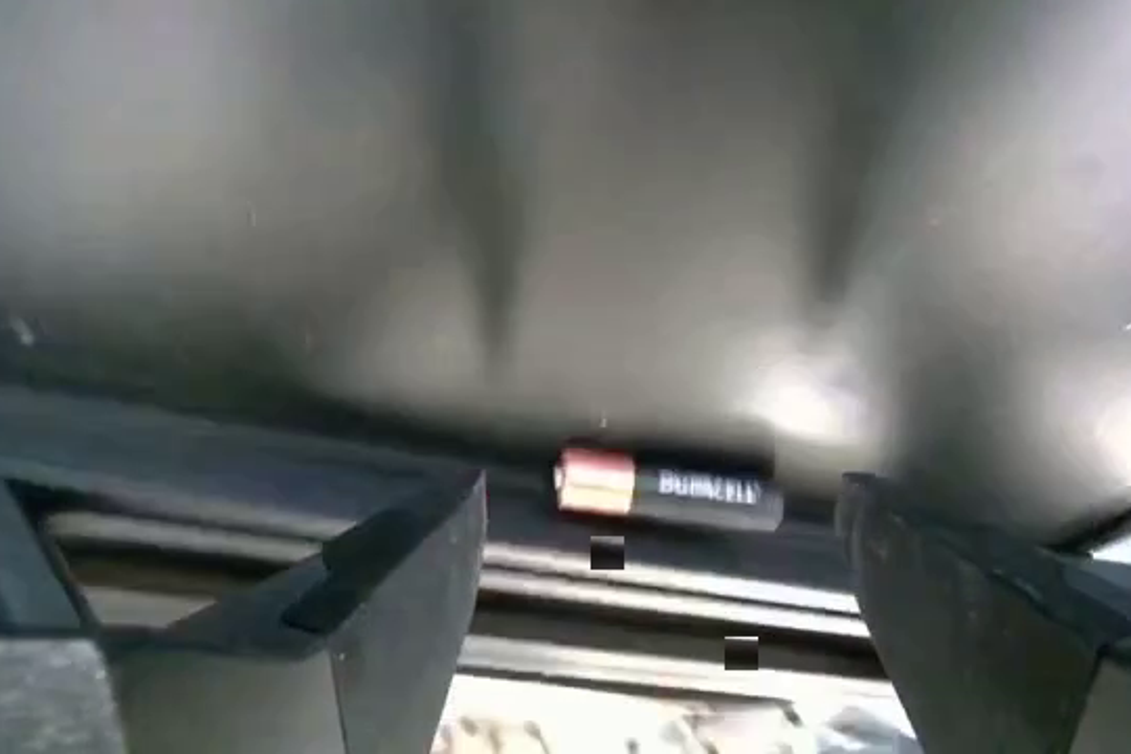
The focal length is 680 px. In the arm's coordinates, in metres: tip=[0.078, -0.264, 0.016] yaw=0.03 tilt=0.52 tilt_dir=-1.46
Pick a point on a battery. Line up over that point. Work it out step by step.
Battery: pixel (606, 482)
Going straight down, the gripper lands at: (646, 394)
Gap right in the picture ≈ -0.007 m
Gap up in the picture ≈ -0.016 m
Picture right, in the arm's axes = (cos(yaw), sin(yaw)) = (cos(0.03), sin(0.03)) = (1.000, 0.030)
Picture up, in the arm's axes = (-sin(yaw), cos(yaw)) = (-0.030, 1.000)
Move = gap right × picture right + gap up × picture up = -0.007 × (1.000, 0.030) + (-0.016) × (-0.030, 1.000) = (-0.007, -0.016) m
New position = tip + move = (0.078, -0.264) + (-0.007, -0.016) = (0.071, -0.280) m
Length of the move = √((-0.007)² + (-0.016)²) = 0.017 m
Lined up before moving (within 0.02 m)? 0.017 < 0.02, so yes
